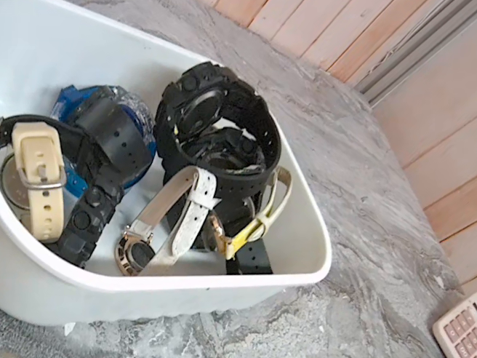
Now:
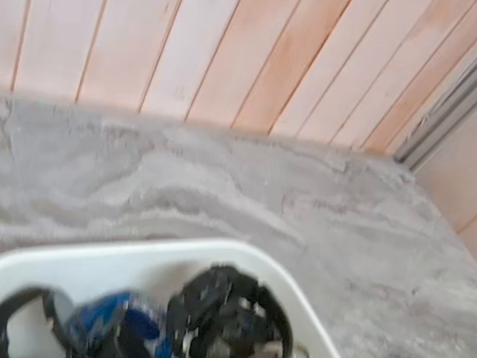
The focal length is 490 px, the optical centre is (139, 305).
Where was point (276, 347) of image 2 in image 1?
[259, 168]
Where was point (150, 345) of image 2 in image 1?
[140, 134]
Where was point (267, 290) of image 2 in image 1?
[263, 103]
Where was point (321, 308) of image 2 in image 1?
hidden
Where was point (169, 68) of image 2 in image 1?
out of view
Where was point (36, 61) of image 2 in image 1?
out of view
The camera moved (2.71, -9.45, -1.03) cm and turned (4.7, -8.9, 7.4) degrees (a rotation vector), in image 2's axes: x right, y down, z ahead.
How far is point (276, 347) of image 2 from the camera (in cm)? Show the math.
Match in image 1: (259, 168)
Lens distortion: small, but non-square pixels can throw off triangulation
Estimated depth ~ 31.4 cm
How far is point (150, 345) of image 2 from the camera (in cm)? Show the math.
Match in image 1: (140, 134)
Lens distortion: small, but non-square pixels can throw off triangulation
Estimated depth ~ 31.1 cm
